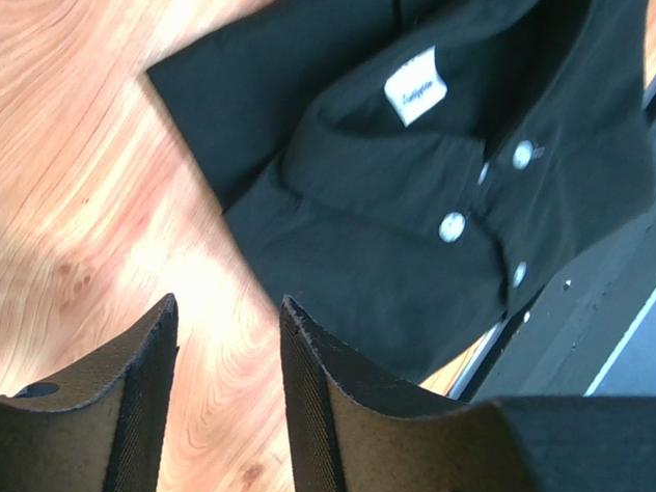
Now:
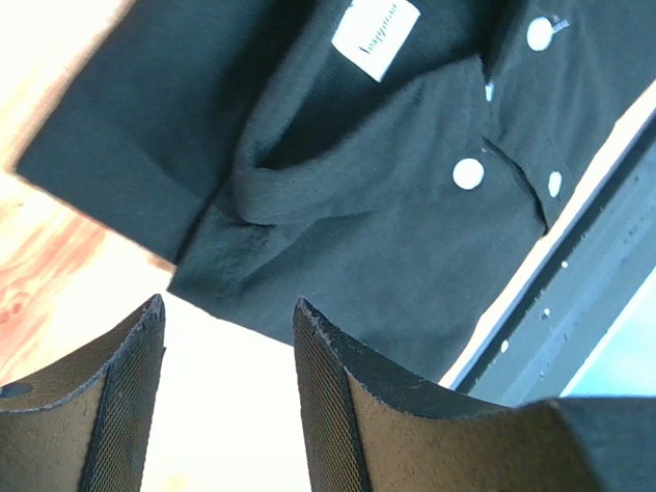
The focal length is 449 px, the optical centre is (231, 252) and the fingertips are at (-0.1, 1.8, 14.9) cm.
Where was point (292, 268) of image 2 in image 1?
[305, 244]
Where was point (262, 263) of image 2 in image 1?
[289, 228]
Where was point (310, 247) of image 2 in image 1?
[324, 232]
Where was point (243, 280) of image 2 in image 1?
[271, 238]
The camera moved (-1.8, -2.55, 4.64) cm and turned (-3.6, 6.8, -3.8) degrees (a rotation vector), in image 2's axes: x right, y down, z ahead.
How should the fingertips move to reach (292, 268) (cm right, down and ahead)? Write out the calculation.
Same point in image 1: (305, 244)
Lens distortion: small
Without the rotation = (305, 244) rotated by (3.6, -6.8, 3.8) degrees = (253, 219)
Disparity in y = 219 - 268 = -49 px
Pixels from centre = 219 - 252 = -33 px
Depth = (focal length * move down - pixels from centre * move ahead) / disparity = (449 * (-2.55) - (-33) * 4.64) / (-49) = (-1144.95 - (-153.12)) / (-49) = -991.83 / (-49) = 20.2 cm
Right of the camera = (x - centre x) * depth / focal length = (292 - 231) * 20.2 / 449 = 2.7 cm
Down from the camera = (y - centre y) * depth / focal length = (268 - 252) * 20.2 / 449 = 0.7 cm
Offset = (right, down, depth) - fingertips = (2.7, 0.7, 20.2) - (-0.1, 1.8, 14.9) = (2.8, -1.1, 5.3) cm
Would closing now pinch that exact spot? no
